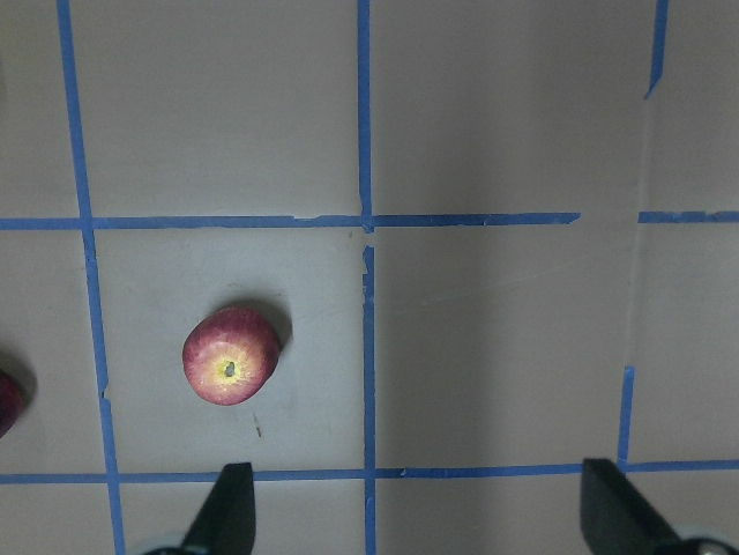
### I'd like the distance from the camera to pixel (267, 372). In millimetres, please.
That's 431 mm.

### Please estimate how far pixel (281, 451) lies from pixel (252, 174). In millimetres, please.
Best guess: 255 mm.

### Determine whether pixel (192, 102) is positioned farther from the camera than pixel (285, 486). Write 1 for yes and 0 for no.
0

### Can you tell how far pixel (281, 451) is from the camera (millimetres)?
About 501 mm.

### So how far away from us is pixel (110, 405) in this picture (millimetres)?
488 mm from the camera.

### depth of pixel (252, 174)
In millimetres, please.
Estimated at 451 mm.

